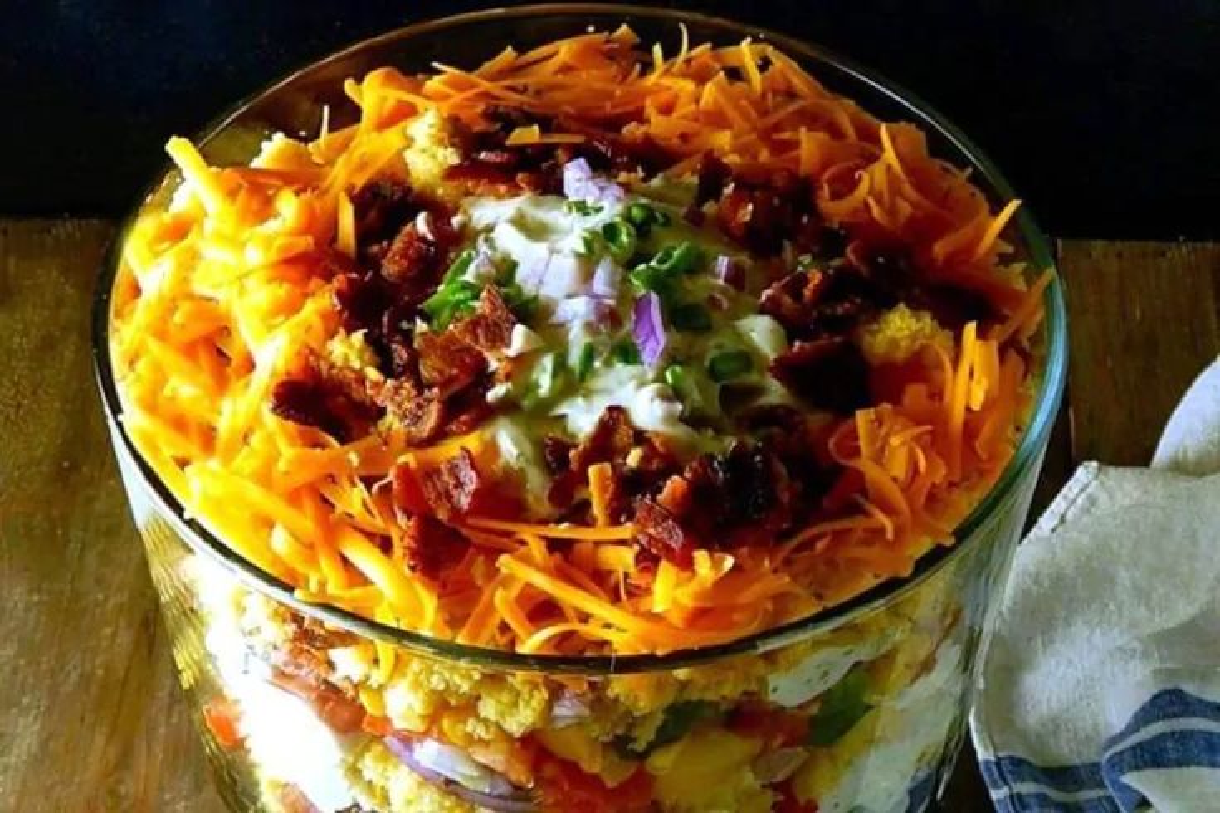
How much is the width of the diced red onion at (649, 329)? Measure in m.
Side to side, the width of the diced red onion at (649, 329) is about 0.007 m.
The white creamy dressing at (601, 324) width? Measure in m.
The estimated width of the white creamy dressing at (601, 324) is 0.081 m.
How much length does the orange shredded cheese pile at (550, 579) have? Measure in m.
The true length of the orange shredded cheese pile at (550, 579), not its pixel size, is 0.199 m.
